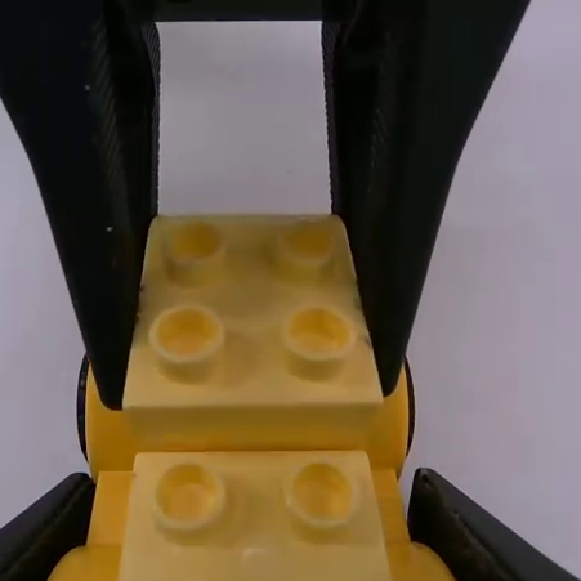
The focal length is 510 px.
the light yellow block near (244, 535) offset left or right: 0.001 metres to the left
